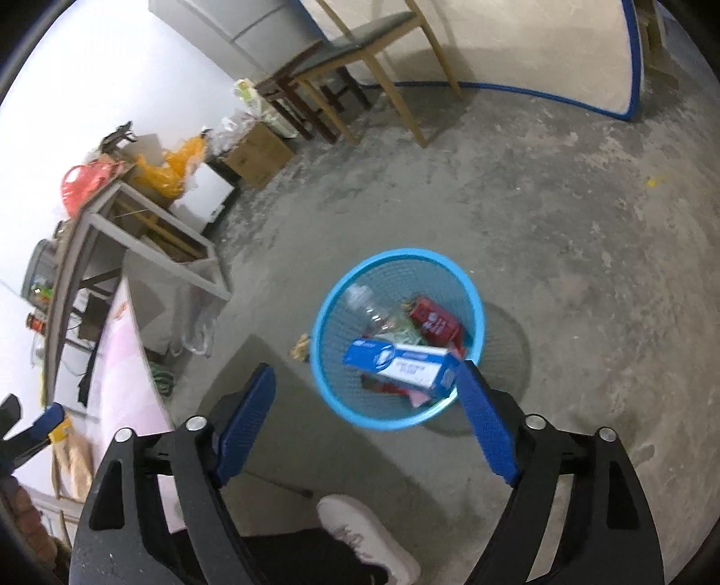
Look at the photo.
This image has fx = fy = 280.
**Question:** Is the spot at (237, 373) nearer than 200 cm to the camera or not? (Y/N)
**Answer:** Y

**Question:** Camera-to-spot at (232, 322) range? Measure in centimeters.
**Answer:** 94.9

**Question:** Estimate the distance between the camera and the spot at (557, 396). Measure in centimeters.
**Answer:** 36.4

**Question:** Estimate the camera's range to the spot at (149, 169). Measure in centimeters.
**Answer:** 115.7

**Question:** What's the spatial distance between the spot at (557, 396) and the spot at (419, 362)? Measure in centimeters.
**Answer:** 28.6

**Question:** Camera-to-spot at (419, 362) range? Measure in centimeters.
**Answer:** 30.1

